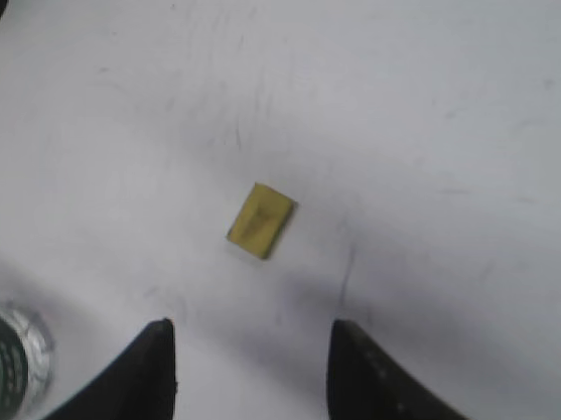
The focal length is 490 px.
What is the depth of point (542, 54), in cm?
24.1
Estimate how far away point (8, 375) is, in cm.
21.1
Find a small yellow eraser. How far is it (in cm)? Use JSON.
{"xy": [266, 211], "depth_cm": 23.6}
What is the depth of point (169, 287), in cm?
24.9
